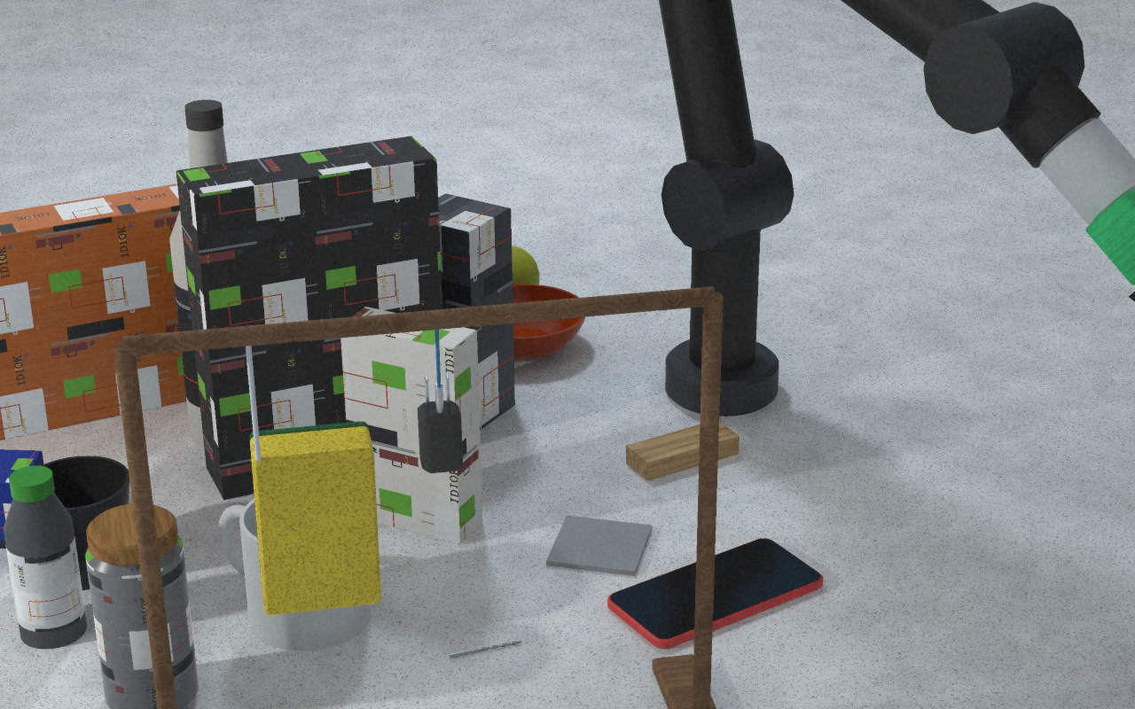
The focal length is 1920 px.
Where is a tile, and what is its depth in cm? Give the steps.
Location: (599, 545)
Edge pixels: (555, 540), (644, 550)
Span in the image = √((644 - 555)² + (550 - 540)²) = 90 px
True span ≈ 7.1 cm
Depth = focal length · true span / span in the image = 1920 · 7.1 / 90 = 151.5 cm
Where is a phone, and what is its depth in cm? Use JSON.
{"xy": [737, 592], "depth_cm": 144.6}
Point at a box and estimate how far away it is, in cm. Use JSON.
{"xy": [299, 269], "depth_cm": 153.2}
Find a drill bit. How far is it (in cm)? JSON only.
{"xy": [482, 649], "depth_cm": 139.3}
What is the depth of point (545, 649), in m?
1.396
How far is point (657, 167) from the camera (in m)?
2.284
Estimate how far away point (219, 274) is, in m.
1.506
